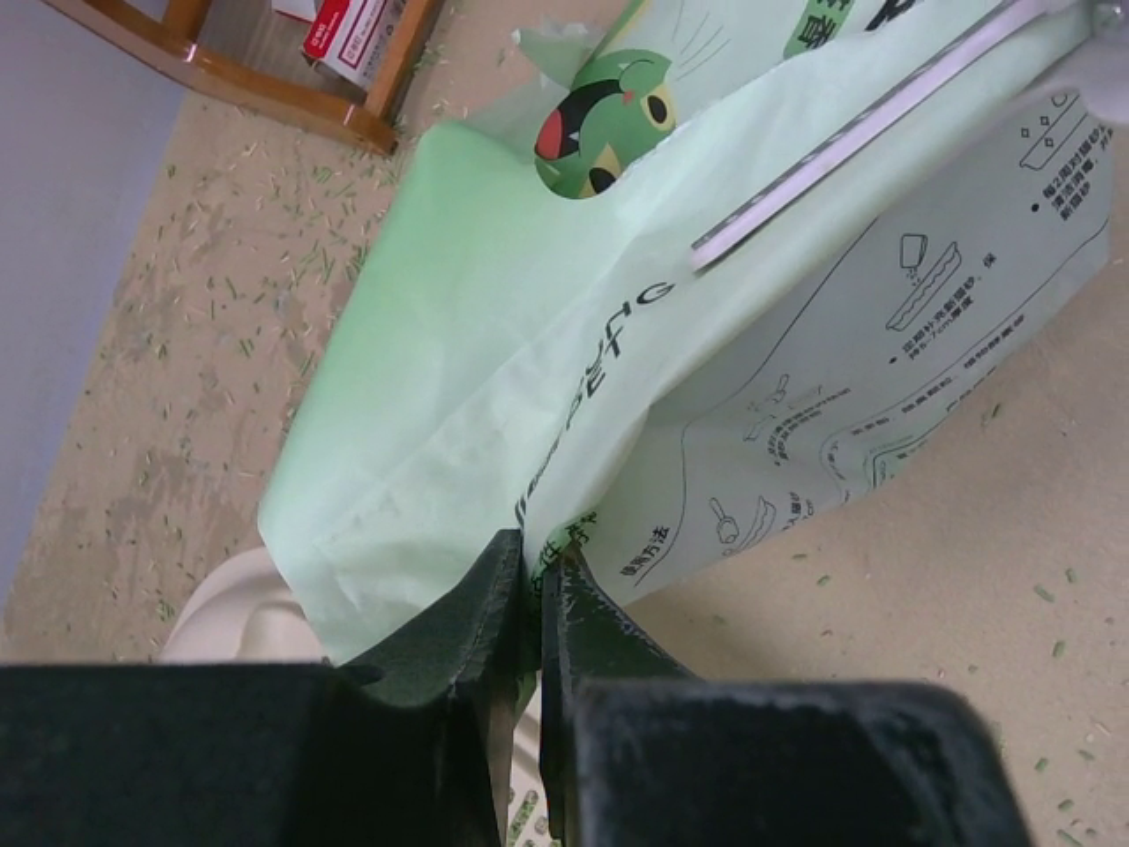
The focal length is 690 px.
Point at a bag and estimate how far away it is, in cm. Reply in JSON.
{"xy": [535, 369], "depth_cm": 13.8}
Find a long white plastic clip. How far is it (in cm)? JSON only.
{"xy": [971, 43], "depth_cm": 10.9}
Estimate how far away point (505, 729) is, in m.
0.10
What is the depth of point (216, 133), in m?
0.41
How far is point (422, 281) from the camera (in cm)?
15.4
